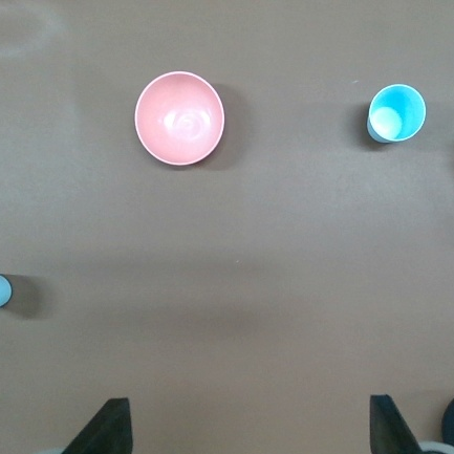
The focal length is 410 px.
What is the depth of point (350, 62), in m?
0.624
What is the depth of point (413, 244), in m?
0.653
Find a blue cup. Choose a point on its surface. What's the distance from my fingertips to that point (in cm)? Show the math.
Where the fingertips would meet: pixel (252, 401), depth ≈ 16.4 cm
Blue cup: pixel (396, 115), depth ≈ 62.3 cm
Ahead = object depth - fingertip depth = 62.3 - 16.4 = 45.9 cm
Right of the fingertips ≈ 19.2 cm
Down from the fingertips ≈ -27.2 cm
Straight-line distance = sqrt(ahead^2 + right^2 + down^2) = sqrt(45.9^2 + 19.2^2 + (-27.2)^2) = 56.7 cm
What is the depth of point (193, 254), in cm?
67.5
